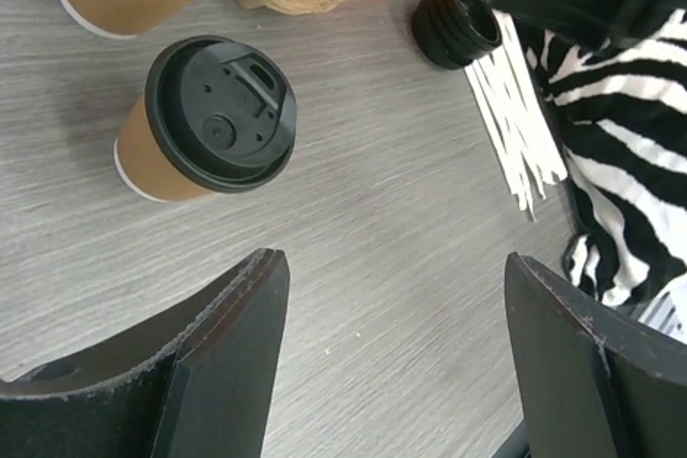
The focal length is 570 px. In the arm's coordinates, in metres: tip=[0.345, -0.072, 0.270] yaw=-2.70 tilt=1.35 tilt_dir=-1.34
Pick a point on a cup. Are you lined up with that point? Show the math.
Cup: at (209, 129)
Where the gripper would land, going straight down: (85, 351)
Gap right in the picture ≈ 0.009 m
Gap up in the picture ≈ 0.104 m
Picture right, in the arm's axes = (cos(yaw), sin(yaw)) = (cos(-2.70), sin(-2.70)) = (-0.904, -0.427)
Picture up, in the arm's axes = (-sin(yaw), cos(yaw)) = (0.427, -0.904)
Move = gap right * picture right + gap up * picture up = 0.009 * (-0.904, -0.427) + 0.104 * (0.427, -0.904) = (0.036, -0.098) m
Goal = tip + move = (0.345, -0.072) + (0.036, -0.098) = (0.381, -0.170) m
Distance to move = sqrt(0.036^2 + (-0.098)^2) = 0.104 m
Lined up (within 0.02 m)? 0.104 >= 0.02, so no
